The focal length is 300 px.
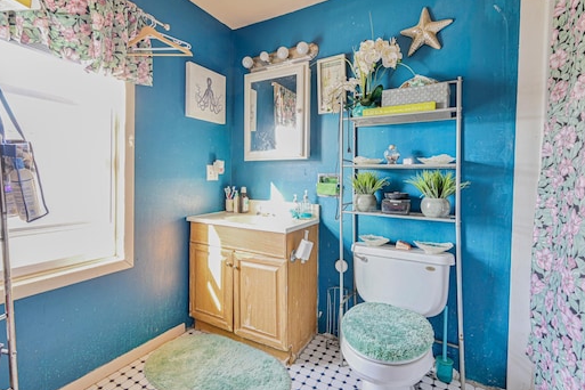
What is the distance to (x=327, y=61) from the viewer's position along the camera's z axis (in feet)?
6.70

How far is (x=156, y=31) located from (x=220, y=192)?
1.23 meters

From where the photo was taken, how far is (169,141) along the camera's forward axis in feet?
6.43

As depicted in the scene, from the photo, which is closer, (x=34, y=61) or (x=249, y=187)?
(x=34, y=61)

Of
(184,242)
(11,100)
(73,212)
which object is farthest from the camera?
(184,242)

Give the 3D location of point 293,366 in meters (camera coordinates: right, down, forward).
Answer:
(0.00, 1.04, 1.85)

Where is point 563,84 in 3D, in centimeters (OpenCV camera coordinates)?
(113, -47, 131)

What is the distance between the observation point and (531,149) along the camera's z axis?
1.58 meters

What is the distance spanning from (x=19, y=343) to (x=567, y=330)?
2204 mm

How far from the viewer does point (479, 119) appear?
1.68 m

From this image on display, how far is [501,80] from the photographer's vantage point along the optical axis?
5.36ft

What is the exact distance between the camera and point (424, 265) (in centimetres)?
168

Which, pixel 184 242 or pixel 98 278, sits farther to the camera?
pixel 184 242

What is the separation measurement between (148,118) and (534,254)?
224 centimetres

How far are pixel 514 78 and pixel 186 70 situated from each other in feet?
6.47

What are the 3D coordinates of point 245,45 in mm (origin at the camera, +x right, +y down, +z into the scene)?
(-395, -1242, 2381)

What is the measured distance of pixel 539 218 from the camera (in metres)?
1.47

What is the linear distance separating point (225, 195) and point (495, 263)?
73.8 inches

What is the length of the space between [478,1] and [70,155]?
2.39 meters

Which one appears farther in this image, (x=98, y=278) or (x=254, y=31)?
(x=254, y=31)

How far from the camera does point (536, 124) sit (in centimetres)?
156

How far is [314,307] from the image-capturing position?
2156mm

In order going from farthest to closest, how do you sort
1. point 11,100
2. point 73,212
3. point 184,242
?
point 184,242
point 73,212
point 11,100
